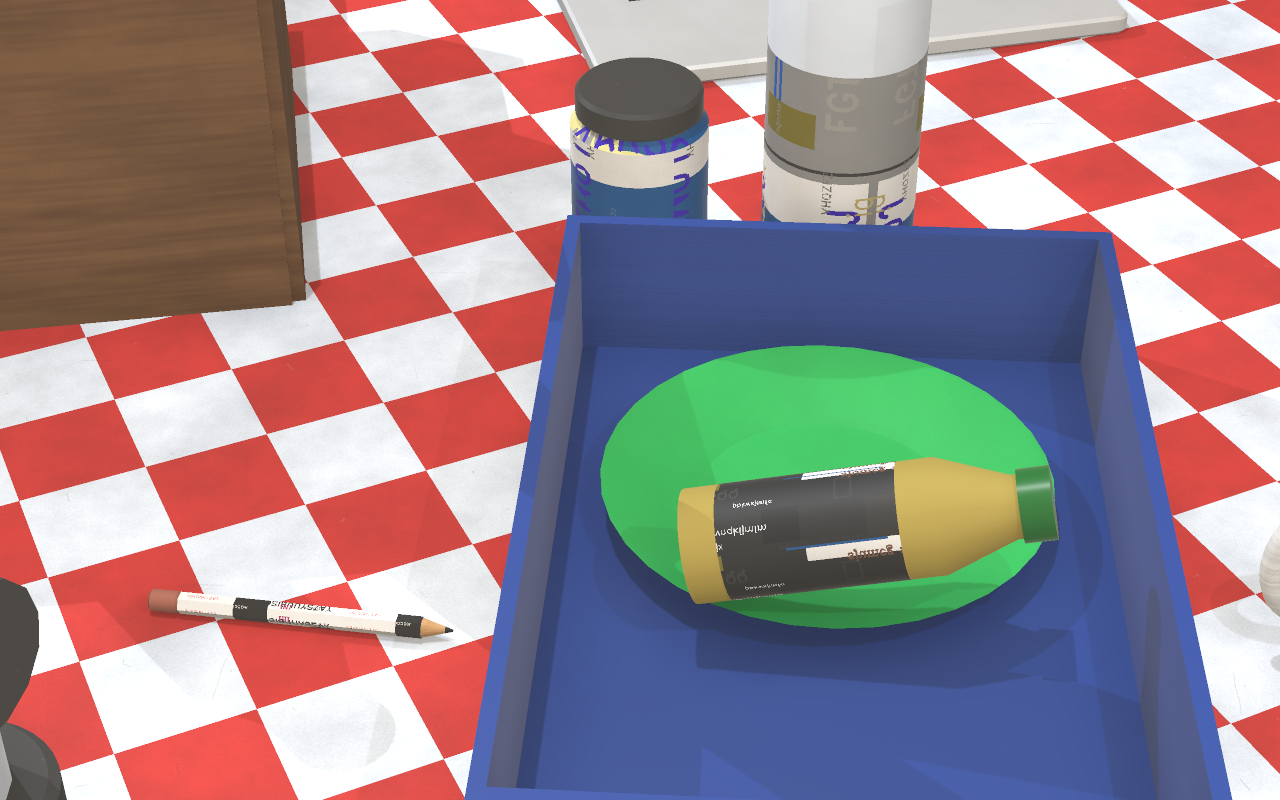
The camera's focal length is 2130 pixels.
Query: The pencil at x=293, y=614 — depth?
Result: 0.898 metres
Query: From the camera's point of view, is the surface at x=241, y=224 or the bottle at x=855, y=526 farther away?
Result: the surface at x=241, y=224
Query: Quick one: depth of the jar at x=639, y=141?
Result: 1.051 metres
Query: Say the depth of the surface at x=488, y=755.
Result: 0.739 metres
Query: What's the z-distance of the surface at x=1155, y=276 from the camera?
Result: 1.120 metres
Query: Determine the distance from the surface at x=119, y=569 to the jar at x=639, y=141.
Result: 0.326 metres
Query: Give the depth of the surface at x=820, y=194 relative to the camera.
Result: 1.019 metres
